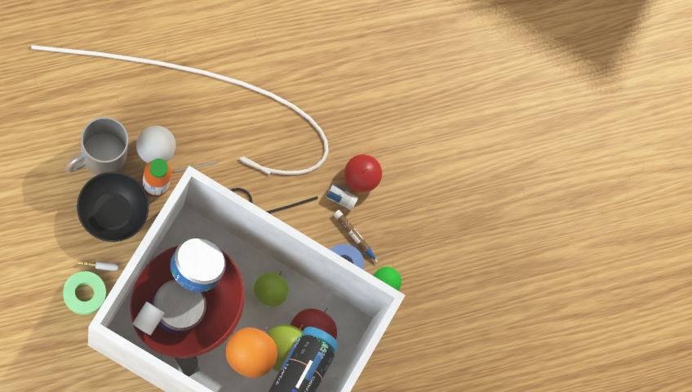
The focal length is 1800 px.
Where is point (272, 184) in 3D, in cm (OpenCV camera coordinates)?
(-12.7, -2.0, 308.9)

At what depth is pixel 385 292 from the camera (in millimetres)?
2854

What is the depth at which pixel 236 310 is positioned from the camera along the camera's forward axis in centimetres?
291.1

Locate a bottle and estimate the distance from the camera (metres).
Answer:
(157, 177), 2.947 metres

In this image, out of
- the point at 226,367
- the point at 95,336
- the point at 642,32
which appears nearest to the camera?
the point at 95,336

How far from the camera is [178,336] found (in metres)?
2.935

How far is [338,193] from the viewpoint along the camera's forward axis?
3075 millimetres

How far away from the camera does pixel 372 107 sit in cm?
314.4

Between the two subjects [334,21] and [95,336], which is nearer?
[95,336]

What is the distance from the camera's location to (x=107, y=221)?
3030 mm

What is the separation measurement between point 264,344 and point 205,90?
507mm

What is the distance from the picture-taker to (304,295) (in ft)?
10.016

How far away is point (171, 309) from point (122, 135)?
0.320 m

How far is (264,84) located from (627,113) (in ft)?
2.138

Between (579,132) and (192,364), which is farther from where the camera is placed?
(579,132)

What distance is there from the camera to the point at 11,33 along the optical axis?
3.079 metres

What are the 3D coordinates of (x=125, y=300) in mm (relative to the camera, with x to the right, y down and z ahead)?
(-369, 175, 3007)

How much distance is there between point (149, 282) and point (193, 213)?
16.8 cm

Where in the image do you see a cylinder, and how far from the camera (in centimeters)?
[148,318], 285.6 centimeters
